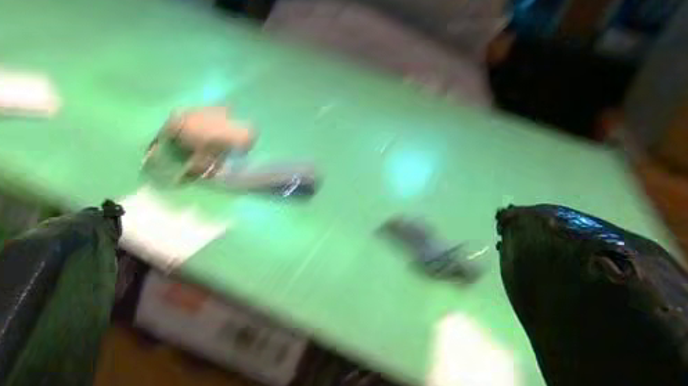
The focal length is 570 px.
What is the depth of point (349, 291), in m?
0.266
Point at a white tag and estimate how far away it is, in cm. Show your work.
Location: (179, 311)
Opposite edges: (142, 296), (297, 365)
Apparent size = √((297 − 142)² + (365 − 296)²) = 170 px
Physical size ≈ 7.9 cm
Depth = focal length × physical size / apparent size = 570 × 7.9 / 170 = 26.5 cm
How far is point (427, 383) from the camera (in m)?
0.225
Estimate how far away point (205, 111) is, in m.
0.334
